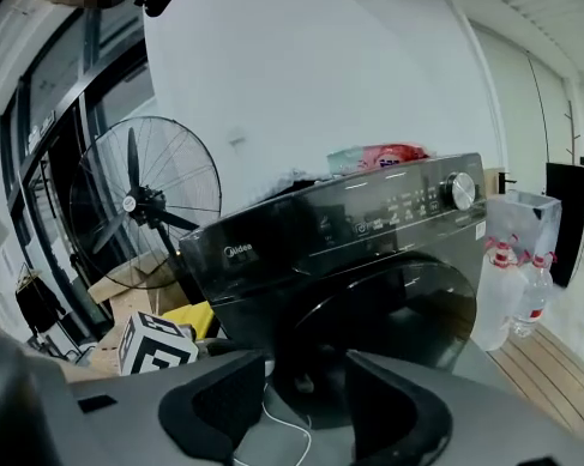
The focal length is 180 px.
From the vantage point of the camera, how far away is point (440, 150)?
881 millimetres

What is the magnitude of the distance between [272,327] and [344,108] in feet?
3.402

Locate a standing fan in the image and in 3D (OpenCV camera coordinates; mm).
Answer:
(154, 200), at (-588, -154, 687)

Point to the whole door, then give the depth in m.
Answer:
[399, 303], 0.251 m

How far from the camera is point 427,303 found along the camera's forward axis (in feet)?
0.838

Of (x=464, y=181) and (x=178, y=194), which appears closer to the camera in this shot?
(x=464, y=181)

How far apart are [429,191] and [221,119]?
3.256ft

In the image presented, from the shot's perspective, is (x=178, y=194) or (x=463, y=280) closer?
(x=463, y=280)

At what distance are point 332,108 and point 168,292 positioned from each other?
1.445 meters

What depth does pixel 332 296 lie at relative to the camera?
0.249m

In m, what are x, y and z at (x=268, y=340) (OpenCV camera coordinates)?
(-0.049, 0.203, 0.304)

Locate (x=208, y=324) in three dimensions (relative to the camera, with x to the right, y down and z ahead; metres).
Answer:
(-0.305, 0.314, 0.564)

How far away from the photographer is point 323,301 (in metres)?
0.251

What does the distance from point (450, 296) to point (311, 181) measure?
0.424m

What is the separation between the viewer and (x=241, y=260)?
266 mm

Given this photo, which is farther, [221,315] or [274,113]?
[274,113]

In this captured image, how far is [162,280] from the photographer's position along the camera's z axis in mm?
997

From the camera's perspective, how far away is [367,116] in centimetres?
85.4

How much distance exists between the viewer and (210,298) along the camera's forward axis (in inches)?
11.33
